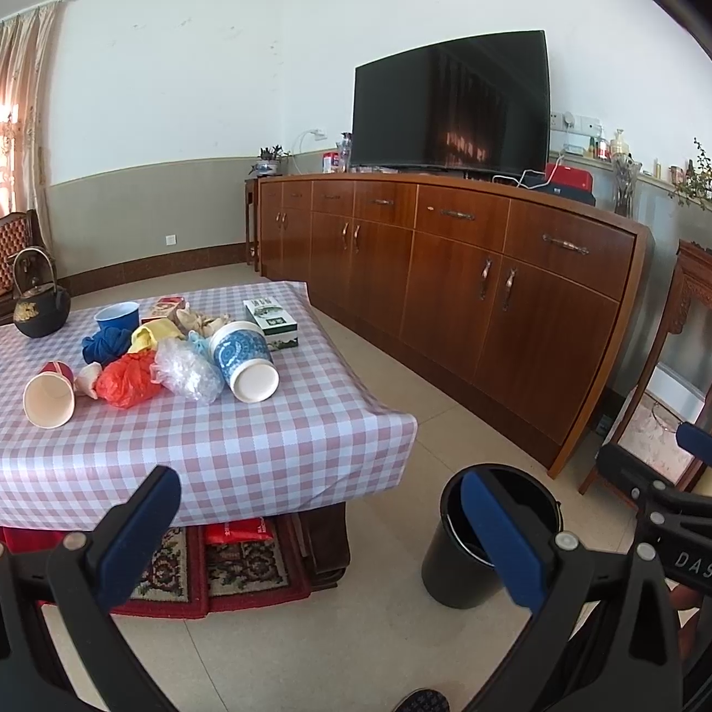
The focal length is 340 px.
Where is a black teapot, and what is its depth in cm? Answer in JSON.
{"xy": [42, 307], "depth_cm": 50.5}
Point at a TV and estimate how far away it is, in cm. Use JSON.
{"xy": [457, 104], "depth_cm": 96.4}
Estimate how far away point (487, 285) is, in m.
0.91
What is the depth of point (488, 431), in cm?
101.9
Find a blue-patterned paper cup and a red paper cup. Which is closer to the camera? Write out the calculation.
Blue-patterned paper cup: at (237, 347), depth ≈ 36.6 cm
Red paper cup: at (49, 394), depth ≈ 30.8 cm
Comparison: 30.8 < 36.6
Closer: red paper cup
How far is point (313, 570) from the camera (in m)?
0.51
